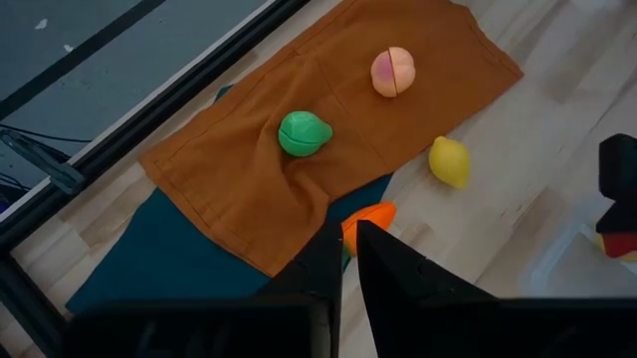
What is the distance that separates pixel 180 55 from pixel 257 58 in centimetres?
114.6

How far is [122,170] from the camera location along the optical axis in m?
0.37

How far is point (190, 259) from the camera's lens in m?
0.34

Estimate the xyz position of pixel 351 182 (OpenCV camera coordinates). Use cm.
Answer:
(3.5, 0.0, 36.7)

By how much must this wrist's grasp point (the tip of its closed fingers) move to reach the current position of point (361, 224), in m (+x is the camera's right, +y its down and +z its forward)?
(0.003, -0.006, -0.006)

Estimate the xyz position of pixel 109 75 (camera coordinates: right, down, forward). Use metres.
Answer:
(-0.878, -0.447, 1.330)

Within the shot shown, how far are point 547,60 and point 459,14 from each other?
0.442 ft

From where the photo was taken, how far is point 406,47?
0.41m

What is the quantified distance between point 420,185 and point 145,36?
1483 millimetres

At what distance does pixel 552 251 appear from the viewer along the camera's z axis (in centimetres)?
36.4

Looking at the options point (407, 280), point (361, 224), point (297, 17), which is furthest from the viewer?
point (297, 17)

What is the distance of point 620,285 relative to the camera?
1.169 feet

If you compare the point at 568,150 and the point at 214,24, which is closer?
the point at 568,150

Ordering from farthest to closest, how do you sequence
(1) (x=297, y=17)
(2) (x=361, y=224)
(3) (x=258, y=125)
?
(1) (x=297, y=17) > (3) (x=258, y=125) > (2) (x=361, y=224)

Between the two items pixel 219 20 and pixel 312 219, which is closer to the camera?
pixel 312 219

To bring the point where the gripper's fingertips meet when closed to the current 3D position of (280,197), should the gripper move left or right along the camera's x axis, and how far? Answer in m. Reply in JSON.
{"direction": "left", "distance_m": 0.053}

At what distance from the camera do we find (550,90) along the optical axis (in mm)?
419

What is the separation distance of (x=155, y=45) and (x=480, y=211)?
4.864 feet

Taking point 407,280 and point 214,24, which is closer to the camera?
point 407,280

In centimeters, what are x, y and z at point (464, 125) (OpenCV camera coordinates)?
(18.0, -7.1, 40.1)

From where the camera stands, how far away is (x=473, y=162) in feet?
1.28

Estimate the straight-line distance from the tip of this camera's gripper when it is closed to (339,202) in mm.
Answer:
255

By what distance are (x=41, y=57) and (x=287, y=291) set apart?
5.996ft

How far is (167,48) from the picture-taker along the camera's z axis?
1372mm

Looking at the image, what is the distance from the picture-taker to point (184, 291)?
1.092ft

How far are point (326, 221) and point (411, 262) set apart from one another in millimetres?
285

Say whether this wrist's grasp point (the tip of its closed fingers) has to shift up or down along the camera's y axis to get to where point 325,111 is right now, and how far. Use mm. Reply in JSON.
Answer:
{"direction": "up", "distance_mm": 103}
